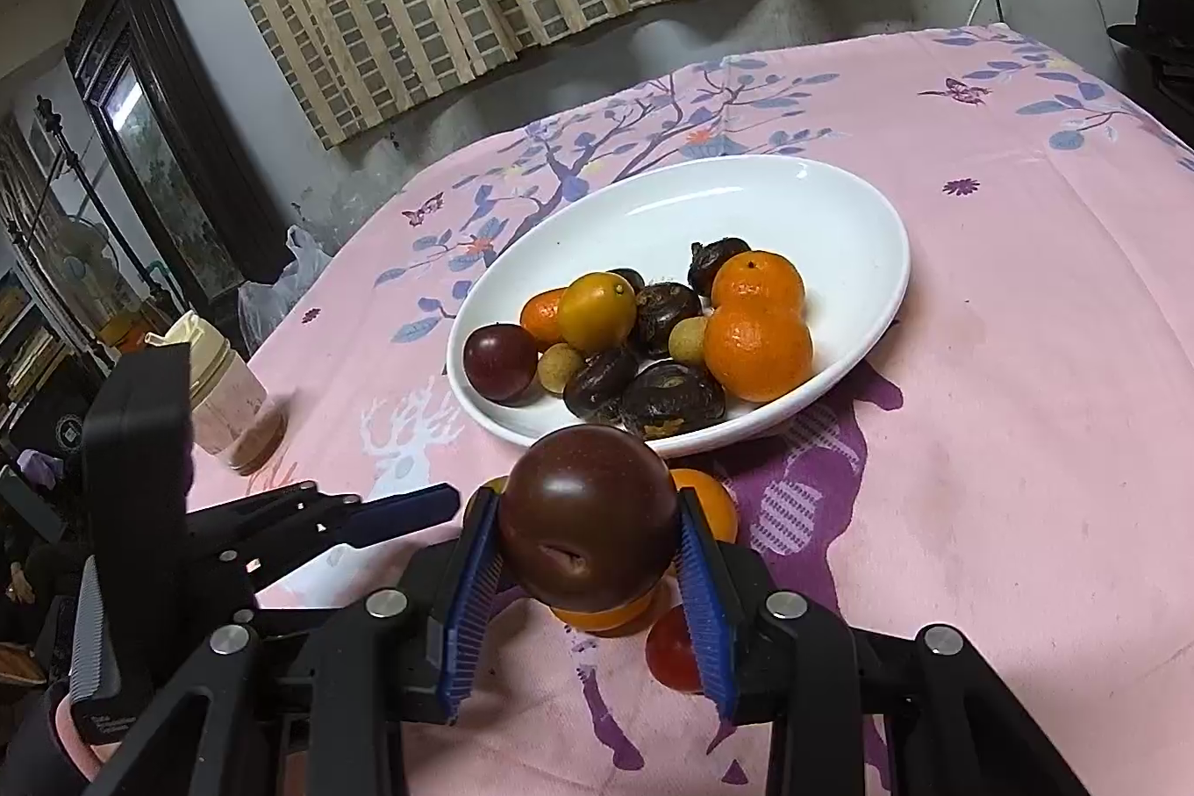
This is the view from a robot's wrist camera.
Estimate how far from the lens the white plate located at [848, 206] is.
27.2 cm

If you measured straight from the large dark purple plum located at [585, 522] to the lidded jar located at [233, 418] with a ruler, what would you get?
36.3 cm

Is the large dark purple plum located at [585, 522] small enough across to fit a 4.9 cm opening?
Yes

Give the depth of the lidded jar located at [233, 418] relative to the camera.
34.7 cm

